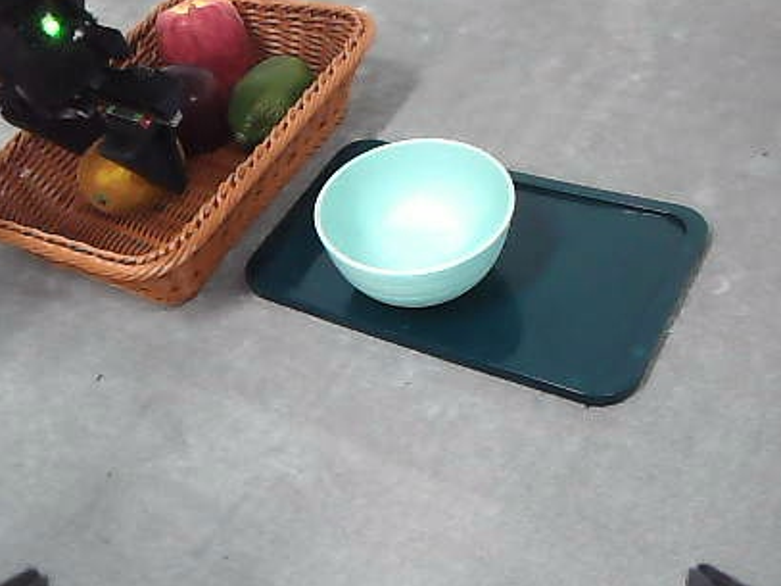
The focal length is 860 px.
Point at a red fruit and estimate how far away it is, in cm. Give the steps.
Location: (200, 33)
Endpoints: (174, 63), (244, 27)
Span in the image = √((244 − 174)² + (63 − 27)²) = 79 px
True span ≈ 6.0 cm
Depth = focal length × true span / span in the image = 860 × 6.0 / 79 = 65.3 cm
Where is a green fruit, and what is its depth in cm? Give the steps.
Location: (271, 87)
Endpoints: (232, 132), (296, 58)
Span in the image = √((296 − 232)² + (132 − 58)²) = 98 px
True span ≈ 7.2 cm
Depth = focal length × true span / span in the image = 860 × 7.2 / 98 = 63.2 cm
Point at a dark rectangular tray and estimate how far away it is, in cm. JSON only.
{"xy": [570, 314], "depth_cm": 51.9}
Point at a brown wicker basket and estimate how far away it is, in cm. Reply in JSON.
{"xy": [20, 198], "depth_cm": 61.8}
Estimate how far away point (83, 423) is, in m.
0.528
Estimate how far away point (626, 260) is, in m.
0.538
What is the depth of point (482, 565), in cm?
43.2
